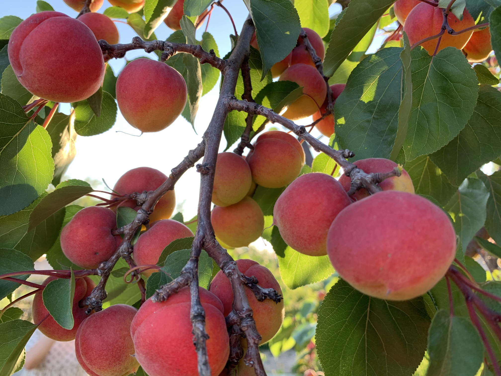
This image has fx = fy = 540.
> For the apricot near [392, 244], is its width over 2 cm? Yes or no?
Yes
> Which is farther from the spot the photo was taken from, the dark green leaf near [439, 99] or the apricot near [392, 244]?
dark green leaf
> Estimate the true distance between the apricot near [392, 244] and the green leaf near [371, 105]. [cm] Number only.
14
